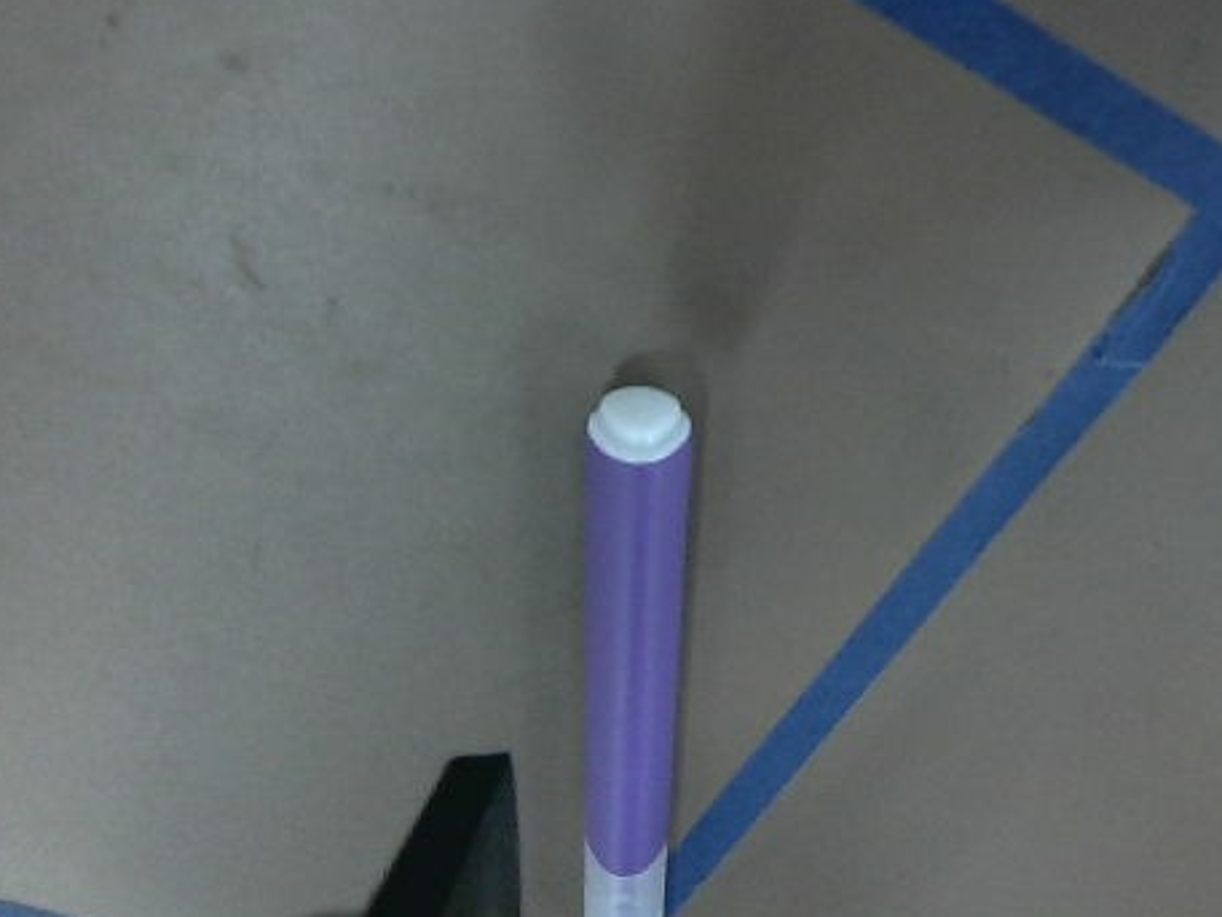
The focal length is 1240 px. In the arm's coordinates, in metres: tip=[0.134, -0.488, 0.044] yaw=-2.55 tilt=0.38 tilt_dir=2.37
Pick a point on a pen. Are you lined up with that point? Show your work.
Pen: at (633, 677)
Going straight down, the gripper lands at: (830, 519)
Gap right in the picture ≈ -0.035 m
Gap up in the picture ≈ -0.021 m
Picture right, in the arm's axes = (cos(yaw), sin(yaw)) = (cos(-2.55), sin(-2.55)) = (-0.830, -0.558)
Picture up, in the arm's axes = (-sin(yaw), cos(yaw)) = (0.558, -0.830)
Move = gap right · picture right + gap up · picture up = -0.035 · (-0.830, -0.558) + (-0.021) · (0.558, -0.830) = (0.017, 0.037) m
Target = tip + move = (0.134, -0.488) + (0.017, 0.037) = (0.151, -0.451) m
Length of the move = √(0.017² + 0.037²) = 0.041 m
Lined up (within 0.02 m)? 0.041 ≥ 0.02, so no
